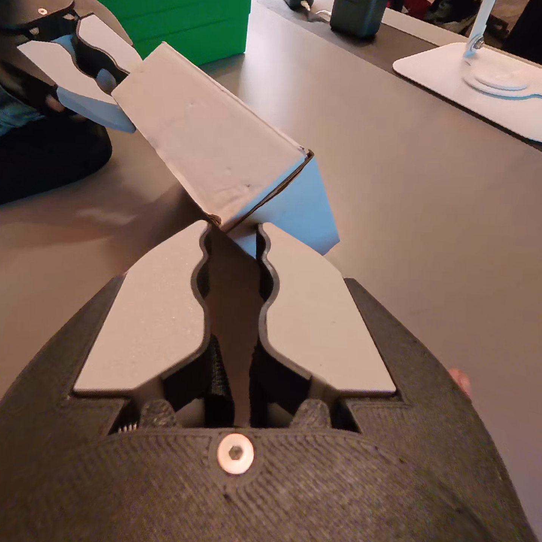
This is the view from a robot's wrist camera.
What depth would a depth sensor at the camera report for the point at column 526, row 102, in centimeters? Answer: 38.4 cm.
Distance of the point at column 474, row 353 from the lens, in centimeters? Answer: 21.5 cm.
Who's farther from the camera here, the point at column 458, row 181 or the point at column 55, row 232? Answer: The point at column 458, row 181.
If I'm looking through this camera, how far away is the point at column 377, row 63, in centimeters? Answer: 43.8 cm.
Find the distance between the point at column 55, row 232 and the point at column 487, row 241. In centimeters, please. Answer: 35.8 cm.
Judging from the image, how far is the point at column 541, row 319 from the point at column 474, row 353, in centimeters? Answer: 5.9 cm.
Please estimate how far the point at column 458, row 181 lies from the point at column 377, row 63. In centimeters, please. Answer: 25.6 cm.
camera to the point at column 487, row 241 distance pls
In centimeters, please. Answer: 26.7 cm.
